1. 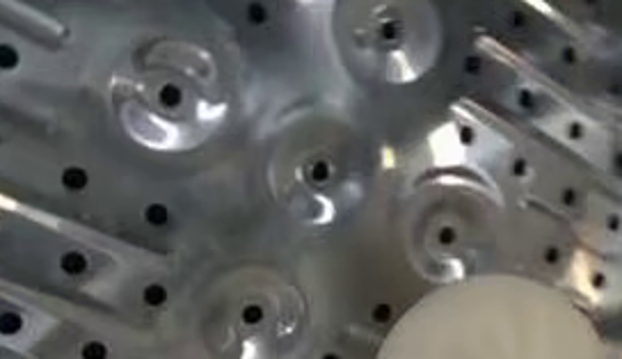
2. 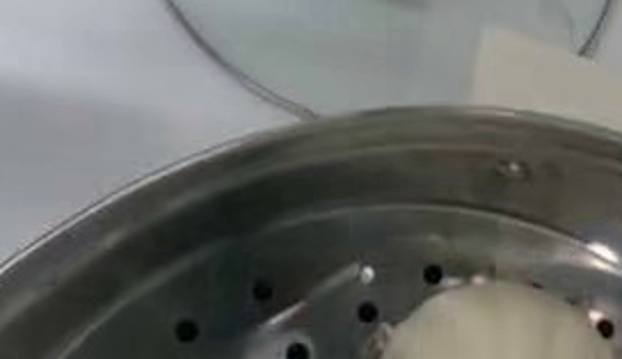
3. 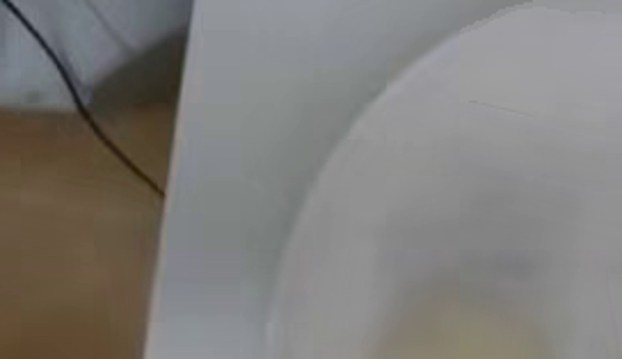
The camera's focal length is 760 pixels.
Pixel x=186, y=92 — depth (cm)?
33.6 centimetres.
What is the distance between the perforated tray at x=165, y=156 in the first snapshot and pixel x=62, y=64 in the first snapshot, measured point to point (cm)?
3.7 centimetres.
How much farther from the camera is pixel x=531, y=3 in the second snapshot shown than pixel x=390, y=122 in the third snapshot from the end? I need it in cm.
18.2 centimetres.
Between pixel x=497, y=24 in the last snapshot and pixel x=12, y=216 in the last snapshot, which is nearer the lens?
Pixel x=497, y=24 in the last snapshot.
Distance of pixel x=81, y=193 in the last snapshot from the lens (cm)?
111.0 centimetres.
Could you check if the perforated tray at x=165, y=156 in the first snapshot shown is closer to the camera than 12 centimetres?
No.
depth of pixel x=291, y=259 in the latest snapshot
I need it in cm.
31.0 centimetres.
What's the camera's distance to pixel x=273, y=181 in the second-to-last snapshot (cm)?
24.2 centimetres.
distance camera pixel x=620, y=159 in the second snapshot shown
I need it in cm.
22.6 centimetres.
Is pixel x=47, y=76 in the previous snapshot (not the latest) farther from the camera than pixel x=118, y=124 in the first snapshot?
Yes.
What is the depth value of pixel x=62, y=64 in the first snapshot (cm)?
23.2 centimetres.
